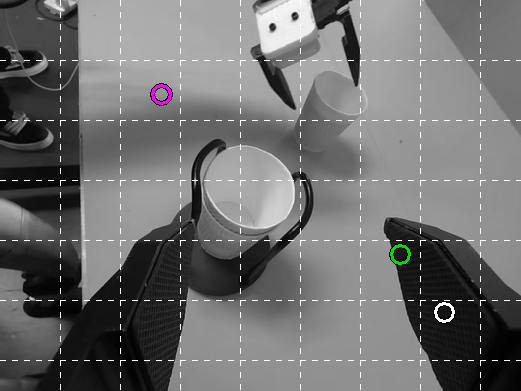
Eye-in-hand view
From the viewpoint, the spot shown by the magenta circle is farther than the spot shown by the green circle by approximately 12.2 inches.
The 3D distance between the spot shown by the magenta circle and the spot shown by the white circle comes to 15.9 inches.
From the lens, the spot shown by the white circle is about 2.9 inches away.
